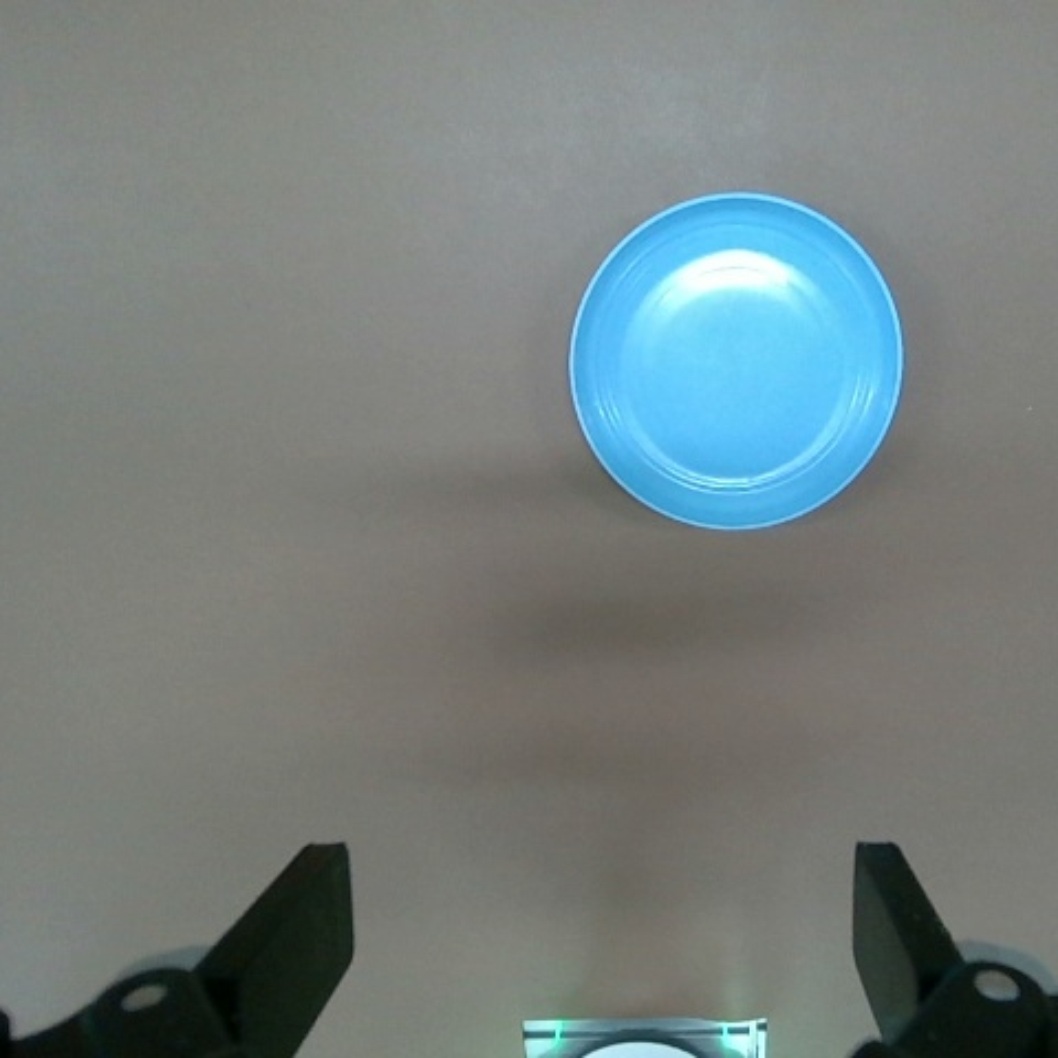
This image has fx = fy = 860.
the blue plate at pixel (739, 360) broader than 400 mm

no

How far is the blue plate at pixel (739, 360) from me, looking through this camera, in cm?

approx. 52.3 cm

